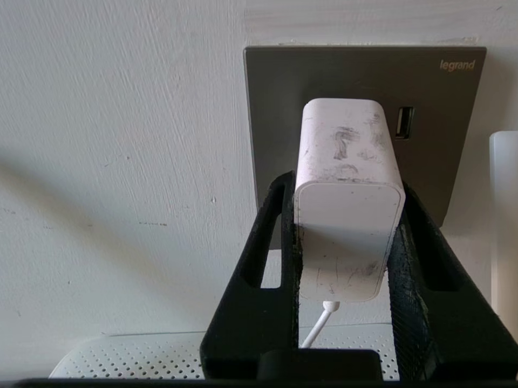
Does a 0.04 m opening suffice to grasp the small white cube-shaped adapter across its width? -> Yep.
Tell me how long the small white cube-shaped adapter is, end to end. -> The physical length of the small white cube-shaped adapter comes to roughly 0.070 m.
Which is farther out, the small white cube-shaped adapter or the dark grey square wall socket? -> Between the dark grey square wall socket and the small white cube-shaped adapter, the one that lies farther from the camera is the dark grey square wall socket.
